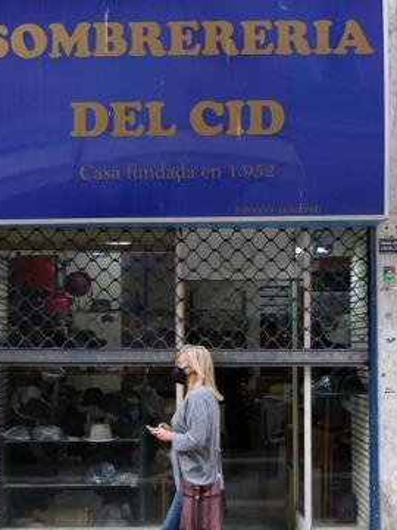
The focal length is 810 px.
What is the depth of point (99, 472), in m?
6.840
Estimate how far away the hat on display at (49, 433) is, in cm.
683.6
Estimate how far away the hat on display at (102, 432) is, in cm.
684.8
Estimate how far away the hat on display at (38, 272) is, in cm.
675.0
